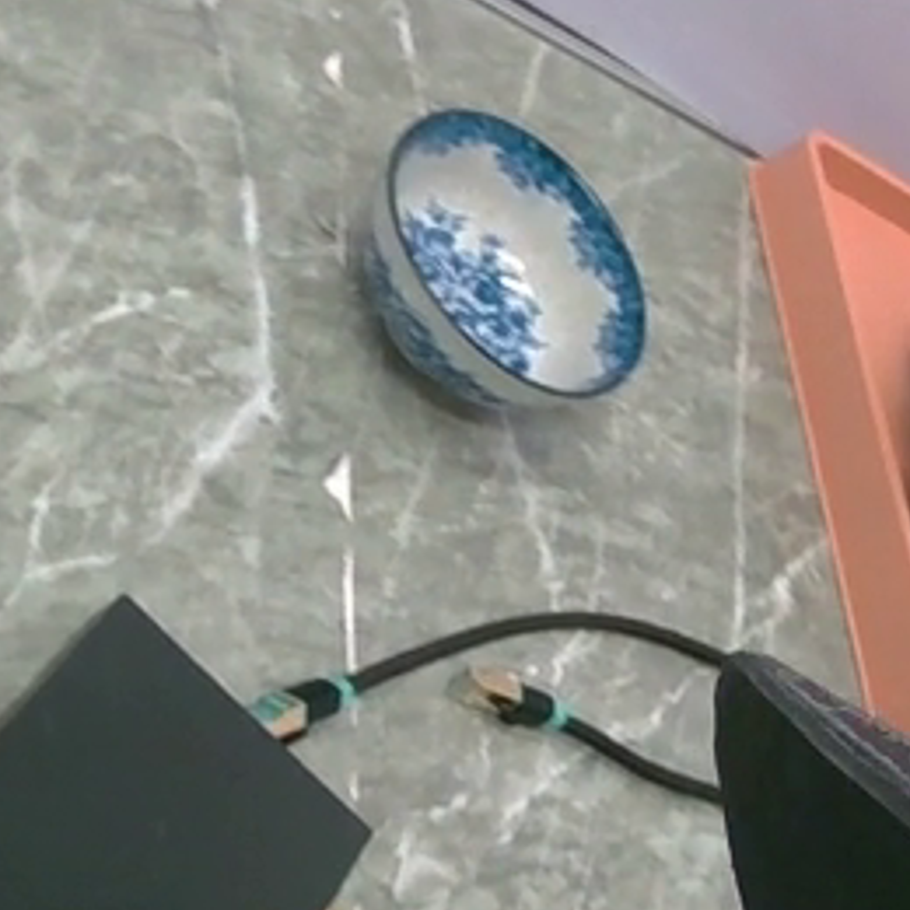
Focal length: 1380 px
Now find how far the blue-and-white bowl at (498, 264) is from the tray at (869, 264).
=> Roughly 29.5 centimetres
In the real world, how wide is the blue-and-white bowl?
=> Roughly 11.5 centimetres
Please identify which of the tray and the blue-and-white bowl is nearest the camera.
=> The blue-and-white bowl
